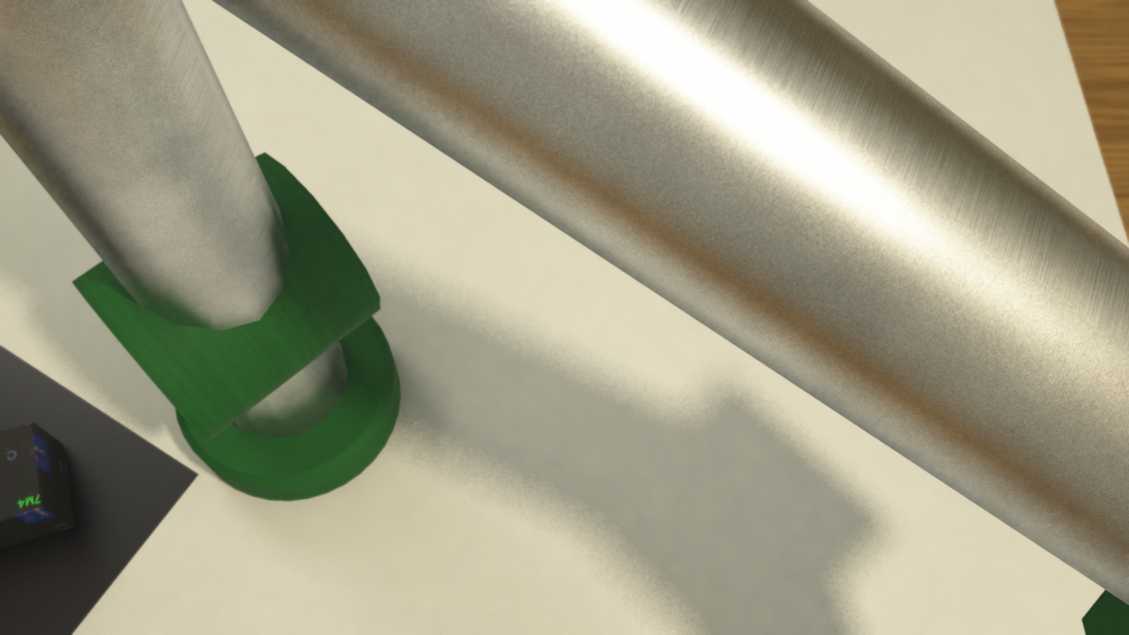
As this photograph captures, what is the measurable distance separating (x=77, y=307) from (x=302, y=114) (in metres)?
0.175

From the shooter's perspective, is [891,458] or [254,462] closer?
[254,462]

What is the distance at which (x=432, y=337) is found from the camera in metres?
0.572

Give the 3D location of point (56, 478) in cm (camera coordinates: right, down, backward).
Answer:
(-25.6, 8.1, -51.7)

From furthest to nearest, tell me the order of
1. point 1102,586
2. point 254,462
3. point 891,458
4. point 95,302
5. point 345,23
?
point 891,458 → point 254,462 → point 95,302 → point 1102,586 → point 345,23

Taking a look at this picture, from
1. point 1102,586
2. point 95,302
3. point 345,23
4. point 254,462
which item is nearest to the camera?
point 345,23

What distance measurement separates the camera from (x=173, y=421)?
21.59 inches

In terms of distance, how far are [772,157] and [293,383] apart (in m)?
0.327

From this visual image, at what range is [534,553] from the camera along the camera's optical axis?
0.522 metres

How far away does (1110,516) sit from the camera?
21.3 cm

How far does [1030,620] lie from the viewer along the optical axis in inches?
20.15

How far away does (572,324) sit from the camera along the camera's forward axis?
1.894ft

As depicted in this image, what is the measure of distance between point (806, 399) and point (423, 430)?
20.8 centimetres

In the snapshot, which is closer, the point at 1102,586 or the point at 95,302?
the point at 1102,586

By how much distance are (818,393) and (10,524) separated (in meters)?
0.431

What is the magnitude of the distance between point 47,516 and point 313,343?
0.609 feet

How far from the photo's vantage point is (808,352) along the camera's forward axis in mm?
204

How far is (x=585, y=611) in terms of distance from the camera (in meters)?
0.510

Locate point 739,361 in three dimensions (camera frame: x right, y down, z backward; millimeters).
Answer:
(97, 24, -570)

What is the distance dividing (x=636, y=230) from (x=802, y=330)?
38mm

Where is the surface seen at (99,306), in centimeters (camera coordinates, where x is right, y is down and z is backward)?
(-17.6, -0.4, -38.9)

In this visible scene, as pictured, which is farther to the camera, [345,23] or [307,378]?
[307,378]

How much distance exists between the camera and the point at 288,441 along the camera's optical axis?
50.8cm
